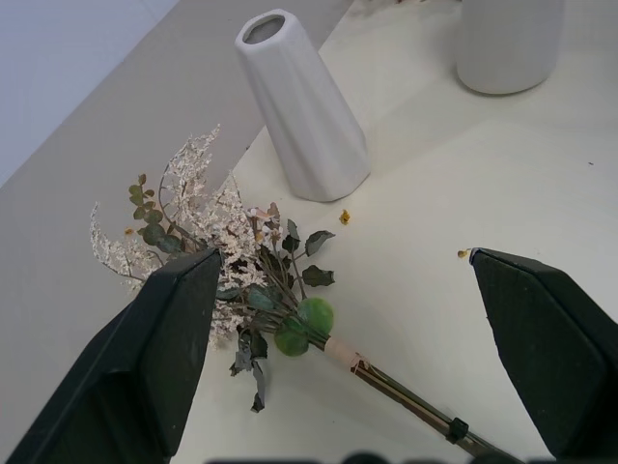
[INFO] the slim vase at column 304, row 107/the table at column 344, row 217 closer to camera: the slim vase
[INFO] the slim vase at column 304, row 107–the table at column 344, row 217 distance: 10.0 centimeters
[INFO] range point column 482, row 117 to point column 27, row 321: 49.3 centimeters
